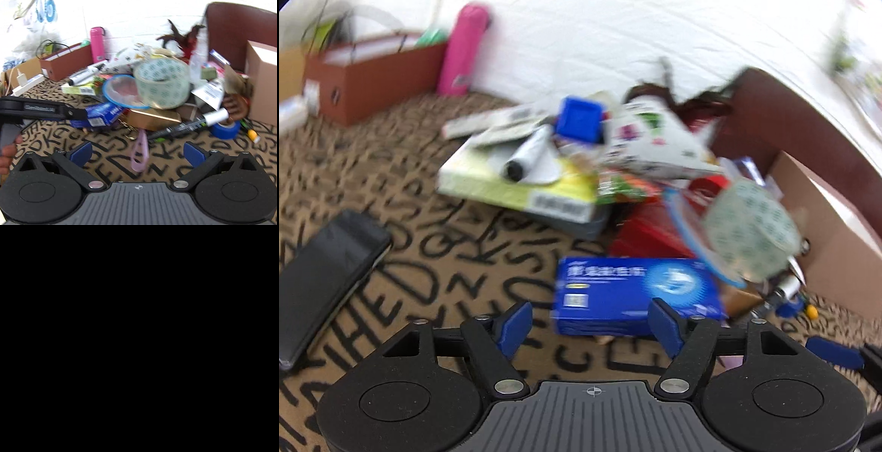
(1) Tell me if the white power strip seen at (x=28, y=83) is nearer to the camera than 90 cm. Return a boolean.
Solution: True
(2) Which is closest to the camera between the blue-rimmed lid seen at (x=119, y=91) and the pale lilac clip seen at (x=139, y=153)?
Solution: The pale lilac clip
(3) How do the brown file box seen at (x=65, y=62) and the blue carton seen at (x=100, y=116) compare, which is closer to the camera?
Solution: The blue carton
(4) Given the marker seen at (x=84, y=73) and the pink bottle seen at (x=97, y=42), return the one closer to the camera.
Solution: The marker
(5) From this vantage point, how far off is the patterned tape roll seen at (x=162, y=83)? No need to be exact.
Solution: 20 cm
